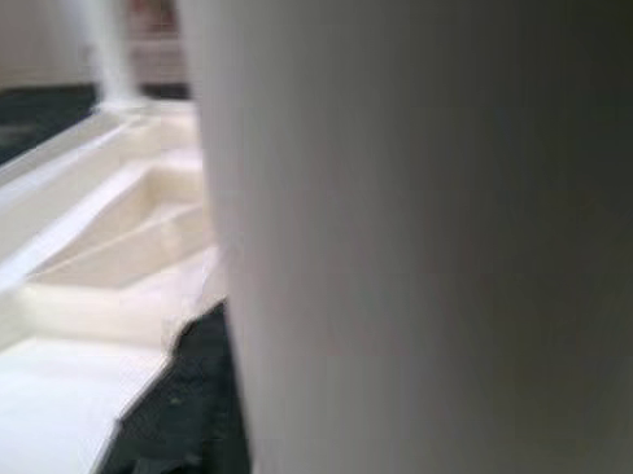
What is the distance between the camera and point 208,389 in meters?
0.069

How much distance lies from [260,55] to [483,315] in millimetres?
33

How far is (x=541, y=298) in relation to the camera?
4.9 centimetres

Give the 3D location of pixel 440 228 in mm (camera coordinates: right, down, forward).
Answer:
(12, -1, 49)

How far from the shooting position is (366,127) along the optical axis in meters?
0.047

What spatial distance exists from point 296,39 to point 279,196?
0.051 ft

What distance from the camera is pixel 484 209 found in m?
0.047

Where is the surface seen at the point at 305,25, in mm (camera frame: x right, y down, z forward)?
(-1, -18, 46)

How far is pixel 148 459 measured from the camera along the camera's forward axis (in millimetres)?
61

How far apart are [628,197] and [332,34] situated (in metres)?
0.029

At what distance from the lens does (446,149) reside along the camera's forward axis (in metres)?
0.046

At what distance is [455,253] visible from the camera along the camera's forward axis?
49 mm

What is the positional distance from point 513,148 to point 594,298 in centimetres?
1.7

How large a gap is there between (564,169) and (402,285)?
0.018 metres

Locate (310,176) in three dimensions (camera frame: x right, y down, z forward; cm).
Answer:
(0.0, -0.6, 5.2)

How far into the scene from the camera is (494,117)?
0.044 m

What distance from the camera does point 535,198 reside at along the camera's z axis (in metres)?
0.046
